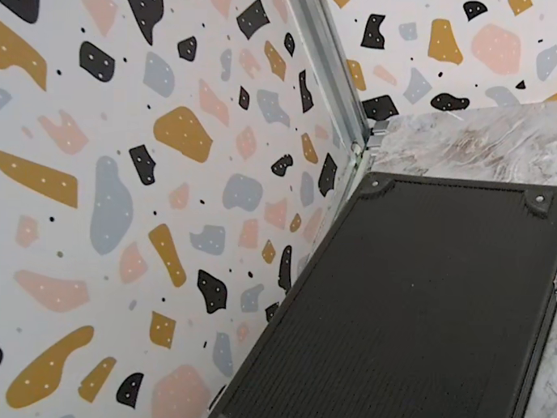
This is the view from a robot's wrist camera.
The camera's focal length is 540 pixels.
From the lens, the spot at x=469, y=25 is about 60.9 centimeters away.
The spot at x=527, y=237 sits 38.5 centimeters from the camera.
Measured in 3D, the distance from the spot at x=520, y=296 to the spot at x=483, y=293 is 2.7 centimeters.
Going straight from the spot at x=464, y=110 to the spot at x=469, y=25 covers 9.1 centimeters.
